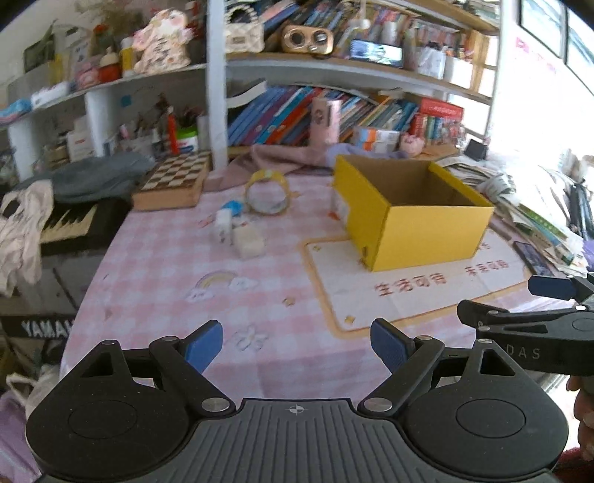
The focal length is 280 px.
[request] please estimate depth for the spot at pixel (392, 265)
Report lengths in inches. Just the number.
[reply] 17.1
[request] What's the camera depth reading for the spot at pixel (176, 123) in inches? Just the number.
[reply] 30.8
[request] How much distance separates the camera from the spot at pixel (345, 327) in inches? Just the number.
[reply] 13.6
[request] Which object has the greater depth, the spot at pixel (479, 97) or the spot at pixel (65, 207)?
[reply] spot at pixel (479, 97)
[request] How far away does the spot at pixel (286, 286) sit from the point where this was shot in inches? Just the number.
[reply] 15.7
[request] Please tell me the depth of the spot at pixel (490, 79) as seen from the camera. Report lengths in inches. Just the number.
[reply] 27.3
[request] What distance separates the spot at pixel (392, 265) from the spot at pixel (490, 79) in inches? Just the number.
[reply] 36.6
